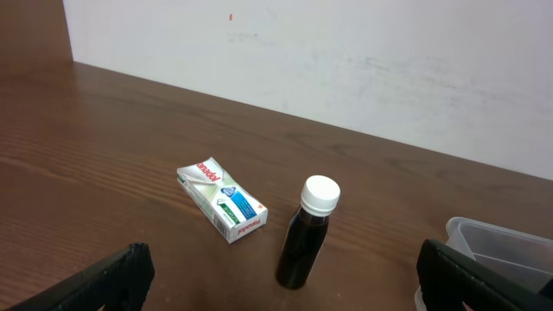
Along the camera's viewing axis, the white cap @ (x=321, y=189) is 0.222 m out.
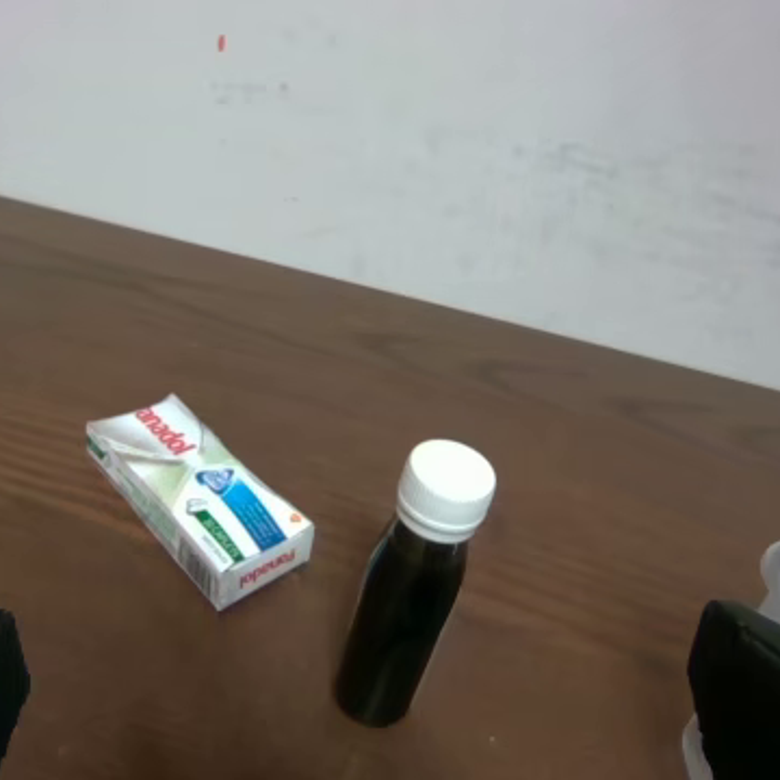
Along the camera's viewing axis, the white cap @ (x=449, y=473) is 0.223 m out.
